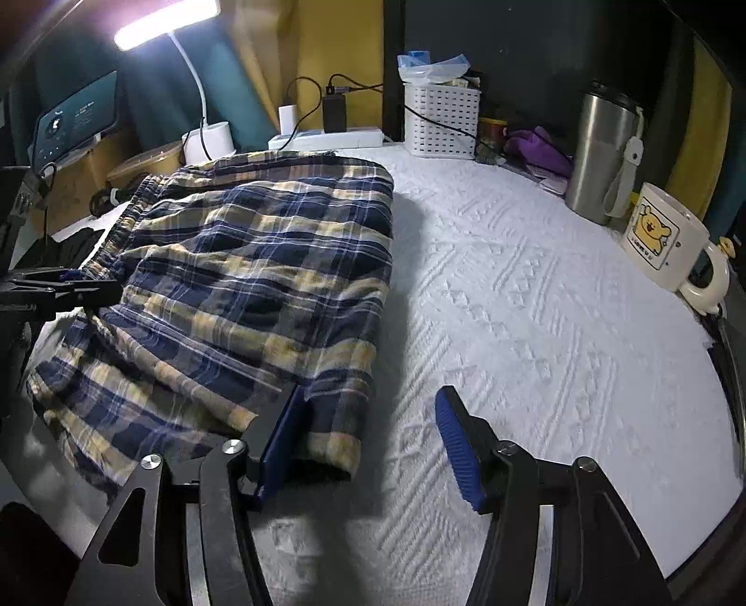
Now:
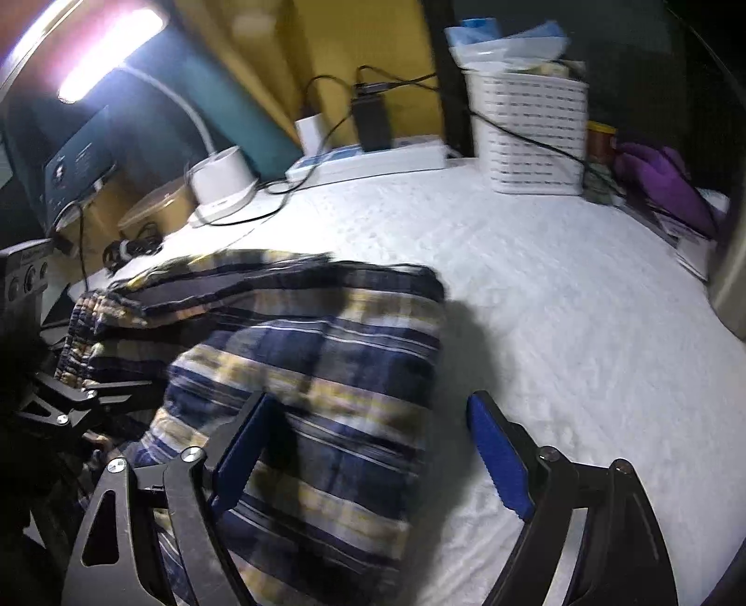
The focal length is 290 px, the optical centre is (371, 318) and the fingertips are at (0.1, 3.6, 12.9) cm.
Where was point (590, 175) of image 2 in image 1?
[480, 146]
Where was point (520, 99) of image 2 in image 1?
[436, 99]
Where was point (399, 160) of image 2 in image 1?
[350, 139]
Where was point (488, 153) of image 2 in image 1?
[412, 132]
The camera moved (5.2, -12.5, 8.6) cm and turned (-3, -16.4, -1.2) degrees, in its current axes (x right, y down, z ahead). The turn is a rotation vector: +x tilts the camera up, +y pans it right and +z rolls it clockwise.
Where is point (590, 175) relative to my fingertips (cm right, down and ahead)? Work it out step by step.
Same point in image 1: (480, 146)
Lens distortion: too large to triangulate
Estimated depth ≈ 16.9 cm
Right of the camera ≈ 18.6 cm
Down from the camera ≈ -12.2 cm
Offset = (right, down, depth) − fingertips = (18.6, -12.2, 16.9) − (0.1, 3.6, 12.9) = (18.5, -15.8, 4.0) cm
Would the fingertips close on that exact spot? no
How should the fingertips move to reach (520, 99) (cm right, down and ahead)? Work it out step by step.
Same point in image 1: (436, 99)
Lens distortion: too large to triangulate
Estimated depth ≈ 14.3 cm
Right of the camera ≈ 10.9 cm
Down from the camera ≈ -16.0 cm
Offset = (right, down, depth) − fingertips = (10.9, -16.0, 14.3) − (0.1, 3.6, 12.9) = (10.8, -19.6, 1.4) cm
Would the fingertips close on that exact spot? no
